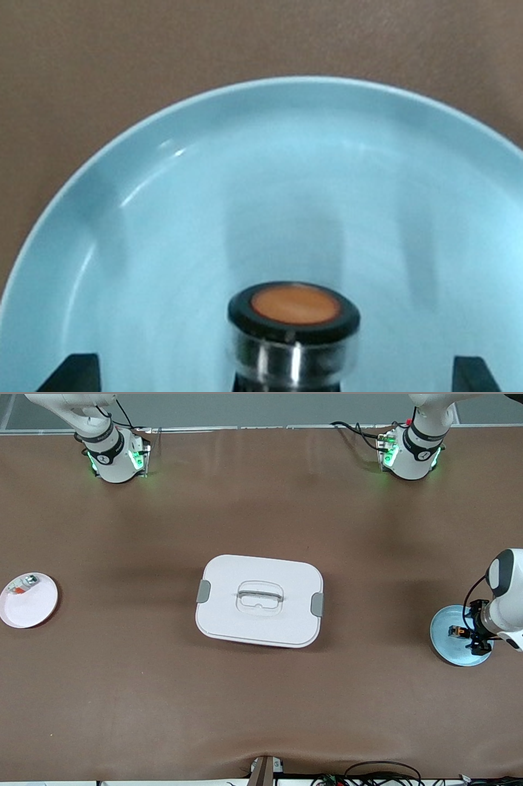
end effector line-up move for the orange switch at (x=291, y=358) - 0.2 inches right, then 0.6 inches up
remaining end effector advance to the pale blue plate at (x=203, y=188) - 0.7 inches
shift to point the gripper at the pale blue plate at (x=203, y=188) - 0.9 inches left, then 2.1 inches up
